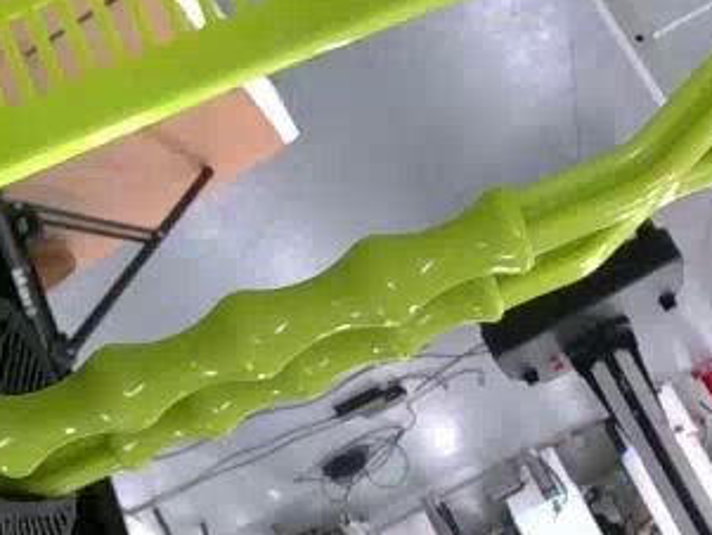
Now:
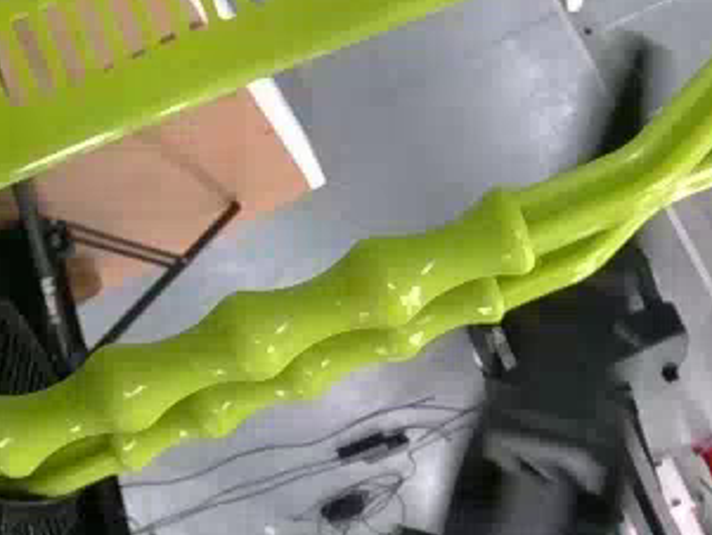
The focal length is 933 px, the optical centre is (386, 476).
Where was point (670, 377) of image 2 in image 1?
[668, 305]
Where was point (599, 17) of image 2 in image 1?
out of view
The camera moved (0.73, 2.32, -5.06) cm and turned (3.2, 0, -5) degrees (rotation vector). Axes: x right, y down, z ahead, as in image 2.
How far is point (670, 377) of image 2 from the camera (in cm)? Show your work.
In image 1: (668, 305)
Lens distortion: small
With the camera's turn undone = (668, 305) rotated by (-3.2, 0, 5) degrees = (677, 383)
Shift in x = 677 - 670 = 7 px, too small to triangulate
Estimated depth ~ 284.5 cm
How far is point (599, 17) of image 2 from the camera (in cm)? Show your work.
In image 1: out of view, so can't triangulate
Estimated depth ~ 64.2 cm
